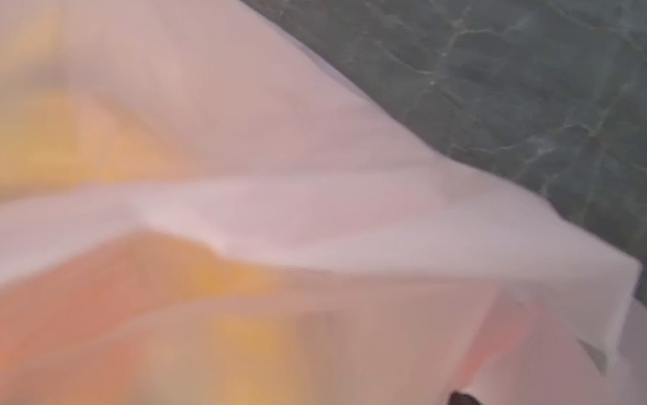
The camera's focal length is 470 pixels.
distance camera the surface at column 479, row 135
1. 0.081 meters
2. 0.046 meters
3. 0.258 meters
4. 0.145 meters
4.
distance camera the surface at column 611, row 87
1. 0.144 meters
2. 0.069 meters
1.
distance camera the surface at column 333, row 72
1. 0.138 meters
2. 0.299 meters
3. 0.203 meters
1.
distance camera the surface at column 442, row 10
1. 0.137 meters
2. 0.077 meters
1.
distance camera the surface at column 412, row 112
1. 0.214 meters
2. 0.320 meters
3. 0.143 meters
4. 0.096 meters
3.
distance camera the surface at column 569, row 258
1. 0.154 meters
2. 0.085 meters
1.
